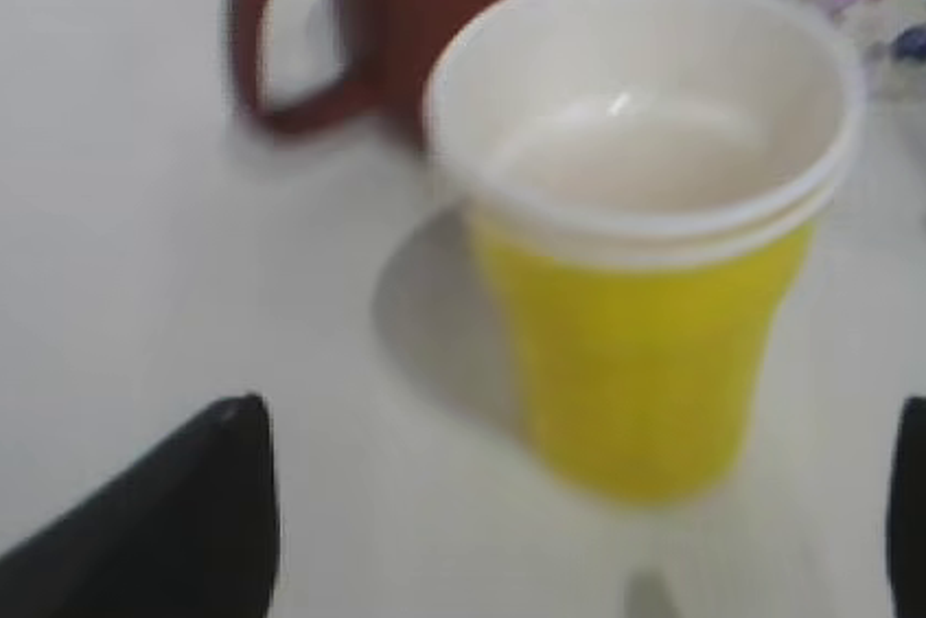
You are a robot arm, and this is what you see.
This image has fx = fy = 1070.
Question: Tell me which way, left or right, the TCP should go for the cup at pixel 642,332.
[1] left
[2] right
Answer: [2] right

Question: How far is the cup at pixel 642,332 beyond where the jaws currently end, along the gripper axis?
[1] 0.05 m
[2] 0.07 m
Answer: [1] 0.05 m

